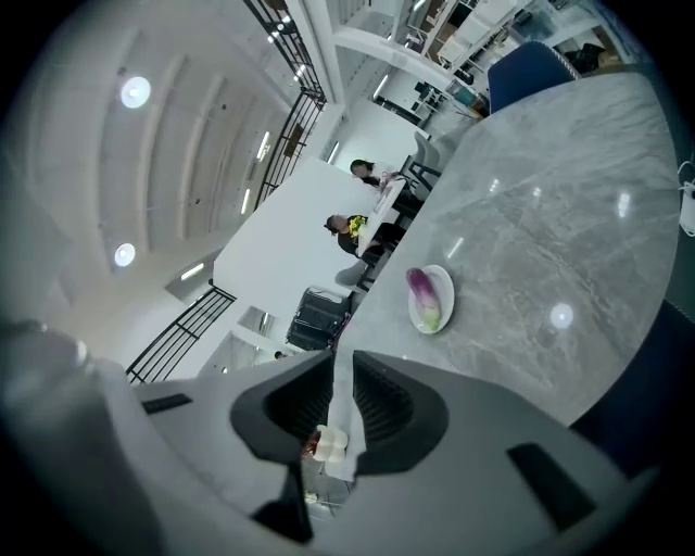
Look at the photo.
Prompt: In three-dimensional space, how far apart are pixel x=393, y=258 and pixel x=293, y=163? No need to be exact. Say it as you would aloud.
Response: Five hundred four centimetres

Prompt: Do you think pixel x=247, y=149 or pixel x=341, y=144 is closer to the camera?
Response: Pixel x=341, y=144

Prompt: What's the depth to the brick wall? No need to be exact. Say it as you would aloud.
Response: Not visible

